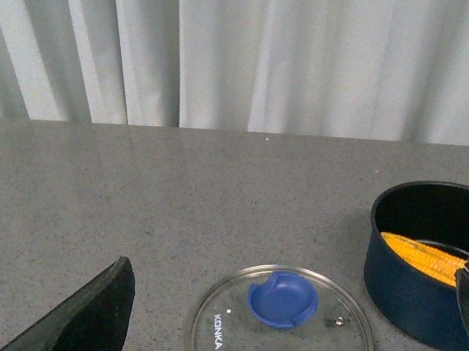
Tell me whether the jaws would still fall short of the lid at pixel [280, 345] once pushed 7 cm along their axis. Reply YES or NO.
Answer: YES.
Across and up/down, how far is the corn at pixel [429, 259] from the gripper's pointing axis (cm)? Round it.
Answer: 15 right / 17 down
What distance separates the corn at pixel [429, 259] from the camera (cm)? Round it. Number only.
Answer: 37
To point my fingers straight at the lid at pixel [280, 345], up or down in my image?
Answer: down
